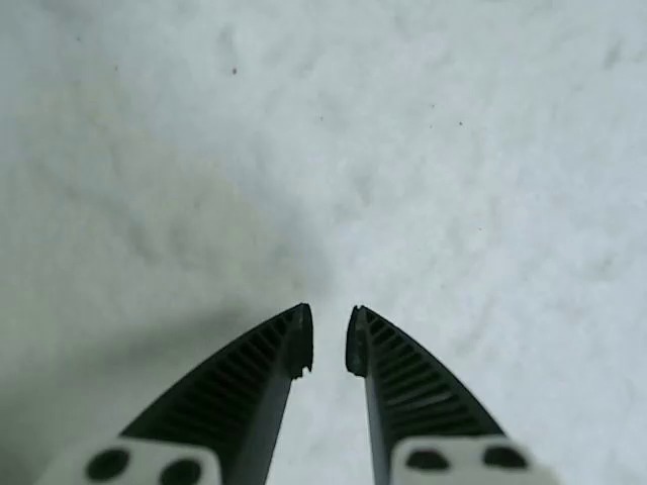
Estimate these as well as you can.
For point (112, 210) versus point (401, 234), the deeper object is point (401, 234).
Point (401, 234) lies at a distance from point (306, 426) of about 73 mm.
The estimated depth of point (264, 194) from the camera is 149 mm.
The photo places point (377, 324) at a depth of 119 mm.
